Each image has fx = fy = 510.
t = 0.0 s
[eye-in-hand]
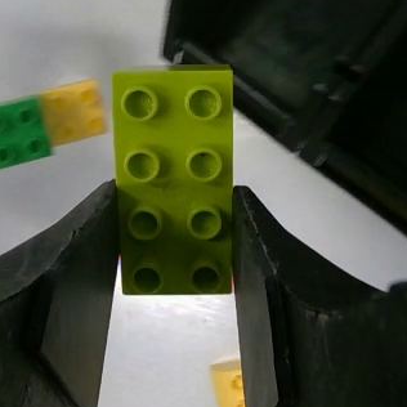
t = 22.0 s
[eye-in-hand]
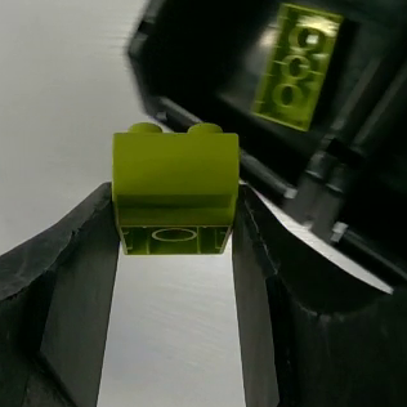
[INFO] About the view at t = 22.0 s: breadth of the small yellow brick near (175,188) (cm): 3.2
